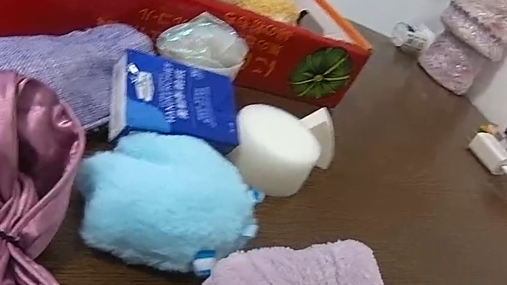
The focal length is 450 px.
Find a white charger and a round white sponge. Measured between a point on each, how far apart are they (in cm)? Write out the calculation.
White charger: pixel (491, 152), depth ≈ 51.3 cm
Round white sponge: pixel (276, 152), depth ≈ 26.6 cm
Difference across the image ≈ 28.4 cm
Depth difference = 51.3 − 26.6 = 24.7 cm
Straight-line distance = √(difference across the image² + depth difference²) = √(28.4² + 24.7²) = 37.6 cm
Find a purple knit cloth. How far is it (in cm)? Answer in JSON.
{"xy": [54, 62], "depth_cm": 21.5}
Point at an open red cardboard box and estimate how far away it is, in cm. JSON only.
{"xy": [156, 8], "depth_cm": 29.2}
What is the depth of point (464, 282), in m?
0.314
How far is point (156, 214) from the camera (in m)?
0.185
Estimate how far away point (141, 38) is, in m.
0.274
